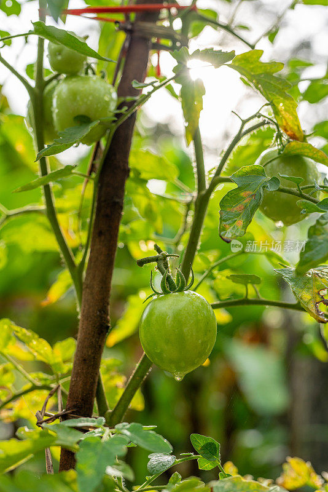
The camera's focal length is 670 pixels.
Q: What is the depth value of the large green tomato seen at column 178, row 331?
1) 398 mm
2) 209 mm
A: 1
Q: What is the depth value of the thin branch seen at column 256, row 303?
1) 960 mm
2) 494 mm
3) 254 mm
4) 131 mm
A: 2
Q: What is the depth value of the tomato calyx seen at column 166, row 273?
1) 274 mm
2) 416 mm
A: 2
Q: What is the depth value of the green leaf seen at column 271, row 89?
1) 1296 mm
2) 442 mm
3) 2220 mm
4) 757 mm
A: 2
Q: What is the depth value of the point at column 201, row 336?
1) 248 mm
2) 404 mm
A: 2
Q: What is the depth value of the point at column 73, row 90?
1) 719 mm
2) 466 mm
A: 2
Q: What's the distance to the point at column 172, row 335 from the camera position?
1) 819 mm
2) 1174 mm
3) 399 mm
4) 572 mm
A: 3
